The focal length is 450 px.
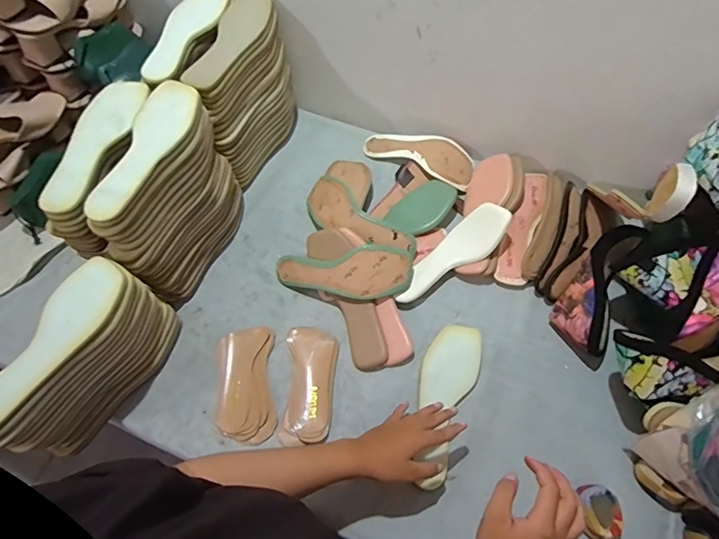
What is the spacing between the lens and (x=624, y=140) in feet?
2.55

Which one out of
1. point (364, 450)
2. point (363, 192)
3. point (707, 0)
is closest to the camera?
point (364, 450)

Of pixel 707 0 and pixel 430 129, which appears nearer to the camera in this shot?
pixel 707 0

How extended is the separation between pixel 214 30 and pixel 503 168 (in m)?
0.56

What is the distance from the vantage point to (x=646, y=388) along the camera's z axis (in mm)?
580

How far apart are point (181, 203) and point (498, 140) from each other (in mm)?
589

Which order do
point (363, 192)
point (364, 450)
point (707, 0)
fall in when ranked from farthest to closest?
point (363, 192)
point (707, 0)
point (364, 450)

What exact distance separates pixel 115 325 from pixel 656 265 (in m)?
0.73

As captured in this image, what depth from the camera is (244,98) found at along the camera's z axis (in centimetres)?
78.9

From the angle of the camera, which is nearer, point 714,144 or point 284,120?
point 714,144

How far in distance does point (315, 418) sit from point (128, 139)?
475mm

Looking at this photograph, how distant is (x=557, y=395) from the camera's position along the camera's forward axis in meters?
0.68

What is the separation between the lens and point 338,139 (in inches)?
37.52

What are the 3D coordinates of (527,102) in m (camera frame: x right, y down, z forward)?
(0.298, -0.296, 0.803)

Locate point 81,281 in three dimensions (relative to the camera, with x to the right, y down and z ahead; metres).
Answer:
(-0.353, 0.015, 0.581)

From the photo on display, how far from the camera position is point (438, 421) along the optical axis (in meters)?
0.60

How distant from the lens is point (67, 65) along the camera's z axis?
863 mm

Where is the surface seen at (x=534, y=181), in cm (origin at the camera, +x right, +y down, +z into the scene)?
(33.2, -16.8, 85.7)

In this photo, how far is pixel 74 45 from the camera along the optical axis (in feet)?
2.78

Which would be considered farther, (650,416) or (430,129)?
(430,129)

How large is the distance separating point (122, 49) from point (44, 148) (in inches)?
9.31

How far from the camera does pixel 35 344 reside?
53.1 cm

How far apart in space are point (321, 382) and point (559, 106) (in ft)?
2.02
